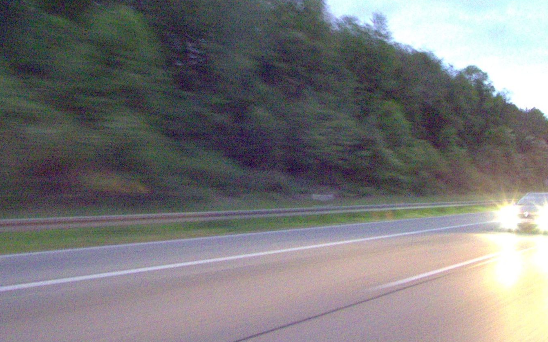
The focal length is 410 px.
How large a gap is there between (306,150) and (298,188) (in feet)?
12.2

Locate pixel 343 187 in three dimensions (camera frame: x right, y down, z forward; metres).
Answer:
(6.17, 1.49, 36.82)

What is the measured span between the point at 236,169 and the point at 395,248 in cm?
1983

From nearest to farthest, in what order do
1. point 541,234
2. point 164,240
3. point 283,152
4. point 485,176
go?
point 164,240
point 541,234
point 283,152
point 485,176

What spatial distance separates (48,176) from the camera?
22003 mm

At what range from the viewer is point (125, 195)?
19.1m

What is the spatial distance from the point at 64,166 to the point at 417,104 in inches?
1861

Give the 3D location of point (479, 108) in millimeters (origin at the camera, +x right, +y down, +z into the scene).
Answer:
(37265, -10822, 76353)

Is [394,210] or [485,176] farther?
[485,176]

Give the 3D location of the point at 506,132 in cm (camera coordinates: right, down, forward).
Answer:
(3849, -611, 6957)

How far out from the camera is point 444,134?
2354 inches

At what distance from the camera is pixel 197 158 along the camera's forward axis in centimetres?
2599

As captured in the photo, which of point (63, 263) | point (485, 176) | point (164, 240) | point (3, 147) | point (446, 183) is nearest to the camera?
point (63, 263)

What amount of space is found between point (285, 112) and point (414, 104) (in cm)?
3043

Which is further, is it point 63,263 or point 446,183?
point 446,183

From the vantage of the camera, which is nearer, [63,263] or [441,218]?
[63,263]

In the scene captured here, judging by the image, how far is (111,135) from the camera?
69.9 ft

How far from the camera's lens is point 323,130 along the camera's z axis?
119 ft

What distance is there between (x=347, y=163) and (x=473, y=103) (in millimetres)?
42707

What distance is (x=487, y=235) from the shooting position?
45.8 feet

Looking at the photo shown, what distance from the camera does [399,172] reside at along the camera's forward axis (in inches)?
1555

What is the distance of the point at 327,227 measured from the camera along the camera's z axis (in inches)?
663

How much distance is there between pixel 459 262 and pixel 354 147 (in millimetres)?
33542
